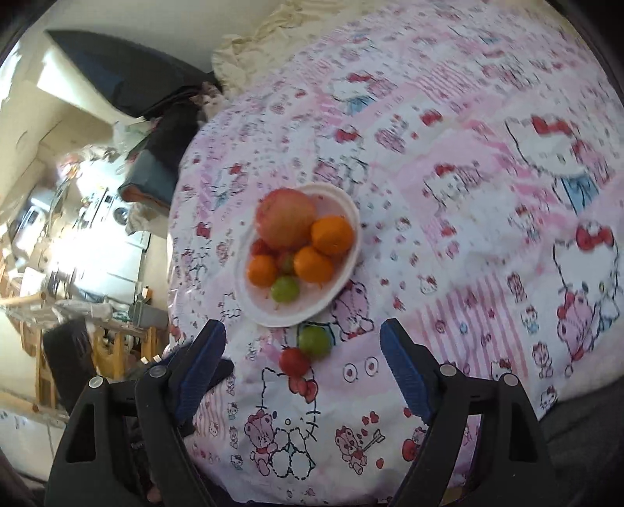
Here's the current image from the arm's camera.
Measured from the camera, the point at (379, 231) is 25.0cm away.
Measured from the camera, the point at (104, 183) is 212.0cm away.
Measured from the camera, the point at (353, 60) is 37.9cm away.
Measured from the camera, the point at (240, 160) is 49.9cm away.
Measured from the camera, the point at (449, 114) is 21.8cm away.
Measured from the camera, the point at (128, 266) is 216.7cm away.
The point at (367, 438) is at a depth of 16.1cm.
